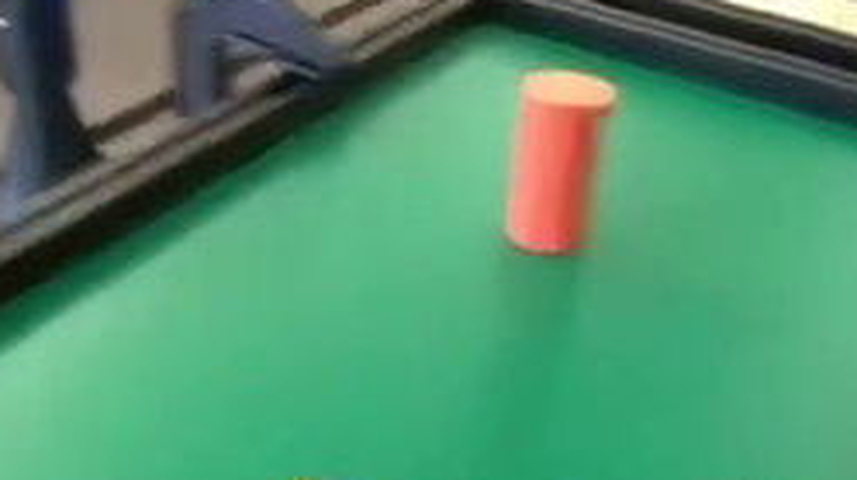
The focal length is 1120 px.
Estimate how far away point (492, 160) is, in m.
0.47
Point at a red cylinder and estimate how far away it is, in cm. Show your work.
Location: (564, 98)
Edges: (544, 254), (571, 73)
Apparent size = √((571 − 544)² + (254 − 73)²) = 183 px
True size ≈ 6.6 cm
Depth = focal length × true size ÷ apparent size = 1120 × 6.6 ÷ 183 = 40.4 cm
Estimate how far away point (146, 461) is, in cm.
32.1
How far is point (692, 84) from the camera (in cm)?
55.1
